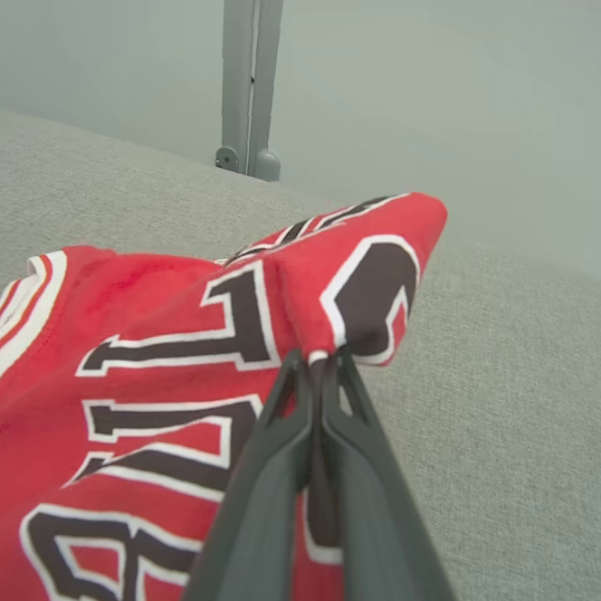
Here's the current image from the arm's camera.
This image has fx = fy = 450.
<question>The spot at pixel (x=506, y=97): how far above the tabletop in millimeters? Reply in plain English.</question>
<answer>The spot at pixel (x=506, y=97) is 49 millimeters above the tabletop.</answer>
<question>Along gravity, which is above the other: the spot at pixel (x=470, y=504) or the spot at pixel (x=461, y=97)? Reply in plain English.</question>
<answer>The one that's higher is the spot at pixel (x=461, y=97).</answer>
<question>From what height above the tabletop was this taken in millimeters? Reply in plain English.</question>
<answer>The camera is 192 millimeters above the tabletop.</answer>
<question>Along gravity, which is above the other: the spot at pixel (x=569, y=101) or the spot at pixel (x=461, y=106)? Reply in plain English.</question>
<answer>Of the spot at pixel (x=569, y=101) and the spot at pixel (x=461, y=106), the spot at pixel (x=569, y=101) is higher.</answer>
